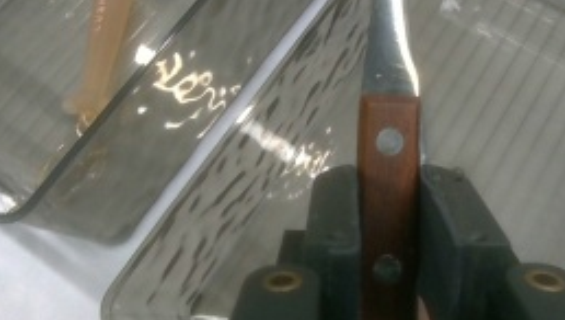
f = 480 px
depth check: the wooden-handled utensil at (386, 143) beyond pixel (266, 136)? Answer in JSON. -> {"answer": false}
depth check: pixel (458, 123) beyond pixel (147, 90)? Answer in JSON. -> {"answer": true}
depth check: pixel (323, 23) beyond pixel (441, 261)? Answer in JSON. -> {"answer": true}
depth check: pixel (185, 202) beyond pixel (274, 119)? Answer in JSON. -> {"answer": false}
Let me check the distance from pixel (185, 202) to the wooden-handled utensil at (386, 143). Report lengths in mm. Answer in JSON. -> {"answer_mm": 99}
